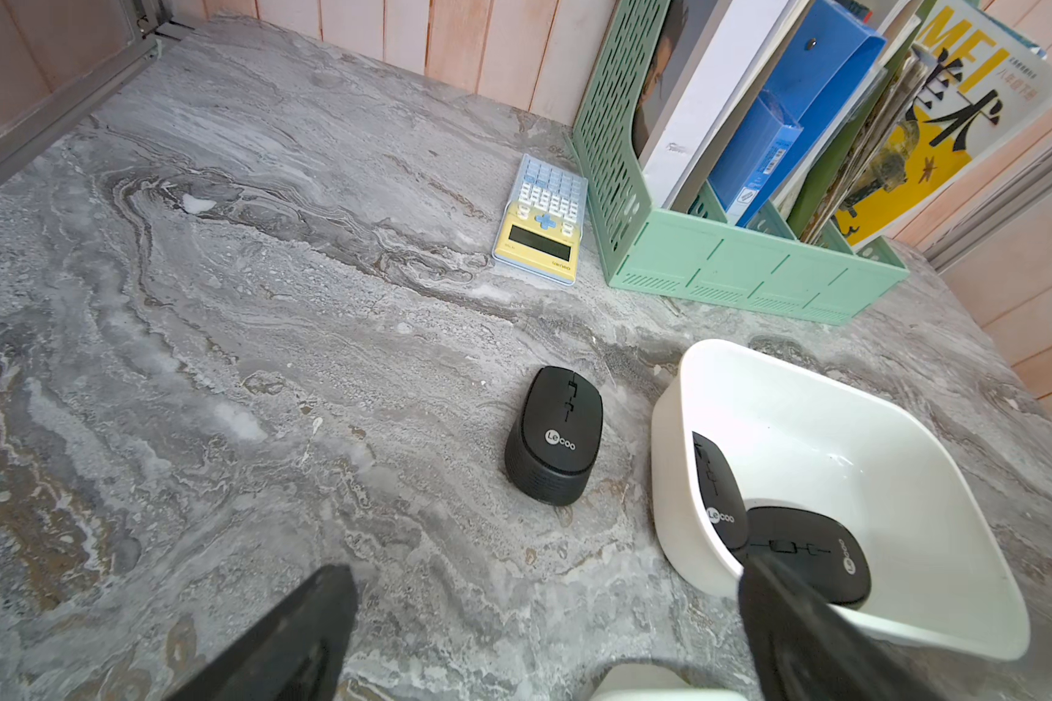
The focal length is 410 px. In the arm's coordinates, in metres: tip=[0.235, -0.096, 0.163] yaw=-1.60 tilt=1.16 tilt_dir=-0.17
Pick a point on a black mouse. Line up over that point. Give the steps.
Black mouse: pixel (722, 500)
Where the gripper would land: (455, 637)
Offset right in the image ≈ 0.156 m
Offset up in the image ≈ 0.069 m
Image right, in the arm's axes = (cos(yaw), sin(yaw)) = (cos(-1.60), sin(-1.60)) = (-0.029, -1.000)
Image up, in the arm's axes = (-sin(yaw), cos(yaw)) = (1.000, -0.029)
Move = offset right · image right + offset up · image up = 0.156 · (-0.029, -1.000) + 0.069 · (1.000, -0.029) = (0.064, -0.158) m
Goal = tip + move = (0.235, -0.096) + (0.064, -0.158) = (0.299, -0.254) m
Length of the move = √(0.064² + (-0.158)²) = 0.170 m
Lined up before moving (within 0.02 m)? 0.170 ≥ 0.02, so no
